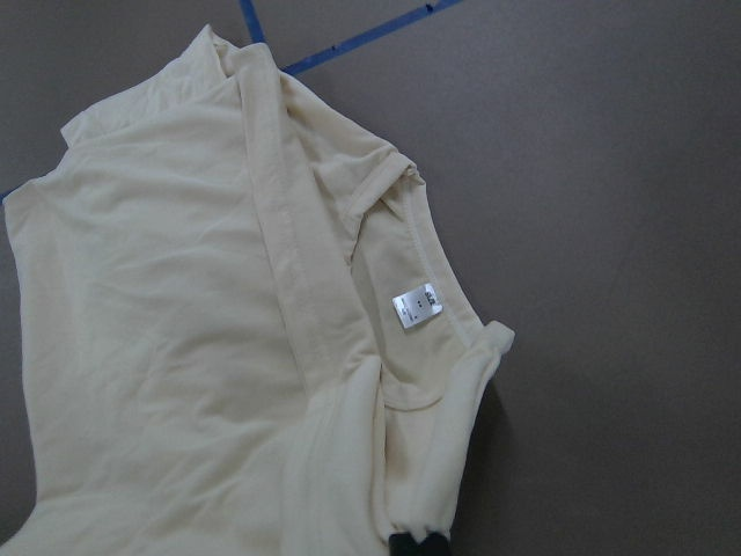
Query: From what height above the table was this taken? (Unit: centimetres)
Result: 31.8
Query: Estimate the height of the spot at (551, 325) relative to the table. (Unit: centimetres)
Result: 0.0
